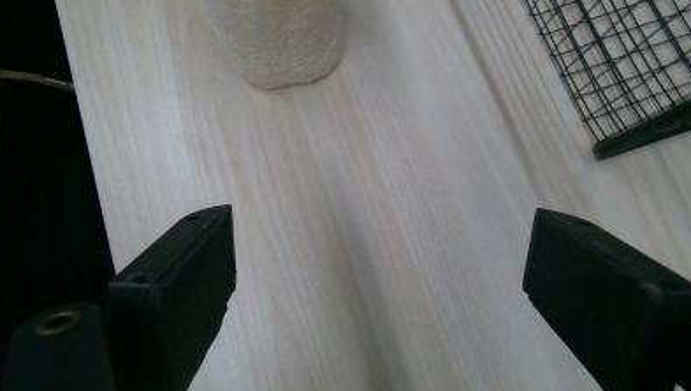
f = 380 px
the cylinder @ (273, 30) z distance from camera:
0.153 m.
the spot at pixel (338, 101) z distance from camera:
0.198 m.
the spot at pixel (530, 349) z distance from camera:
0.173 m.
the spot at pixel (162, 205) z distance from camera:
0.186 m.
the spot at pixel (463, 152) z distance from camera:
0.193 m.
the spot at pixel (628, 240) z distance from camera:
0.184 m.
